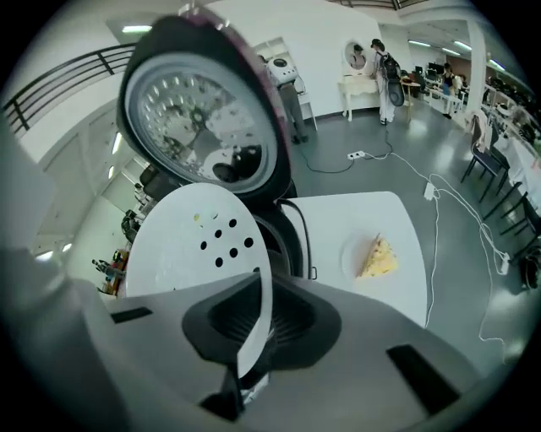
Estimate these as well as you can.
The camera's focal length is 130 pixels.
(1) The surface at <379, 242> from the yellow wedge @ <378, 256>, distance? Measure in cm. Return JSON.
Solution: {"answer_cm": 3.0}
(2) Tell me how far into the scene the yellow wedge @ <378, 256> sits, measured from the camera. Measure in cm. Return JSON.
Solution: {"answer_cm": 20.6}
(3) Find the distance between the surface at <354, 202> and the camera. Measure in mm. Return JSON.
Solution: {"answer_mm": 362}
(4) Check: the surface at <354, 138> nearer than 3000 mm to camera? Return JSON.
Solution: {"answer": true}
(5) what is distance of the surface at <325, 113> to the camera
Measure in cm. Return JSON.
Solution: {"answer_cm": 229.7}
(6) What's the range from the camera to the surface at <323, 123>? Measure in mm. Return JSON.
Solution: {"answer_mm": 2288}
